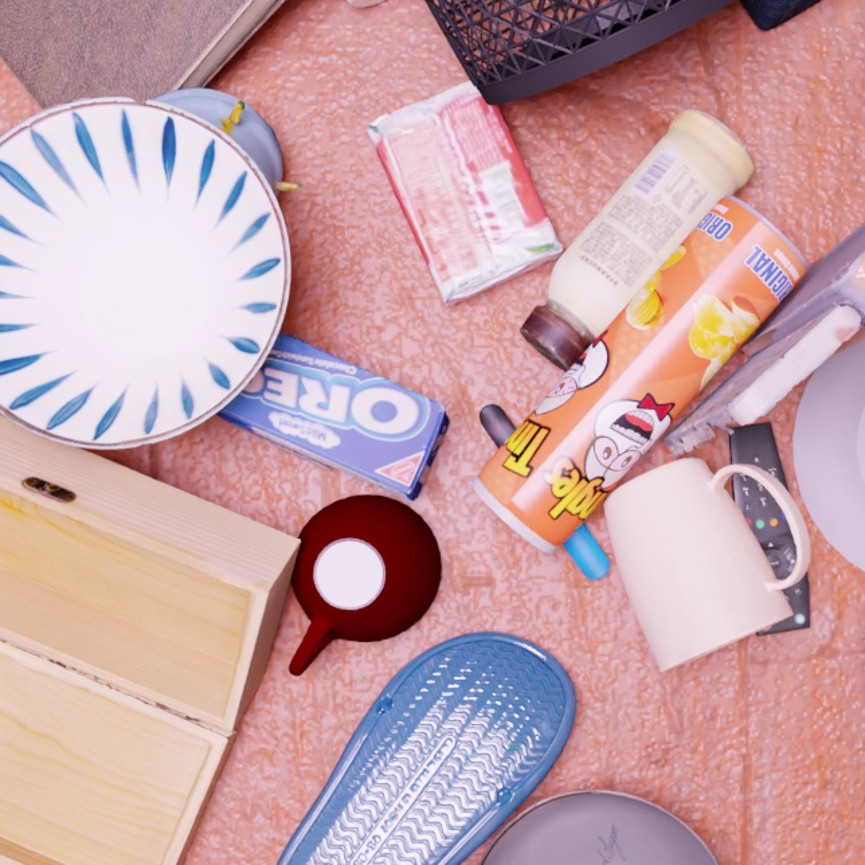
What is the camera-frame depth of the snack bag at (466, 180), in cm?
72.2
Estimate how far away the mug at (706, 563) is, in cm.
69.0
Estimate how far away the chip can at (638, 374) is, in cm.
68.3
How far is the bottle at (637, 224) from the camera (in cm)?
71.3
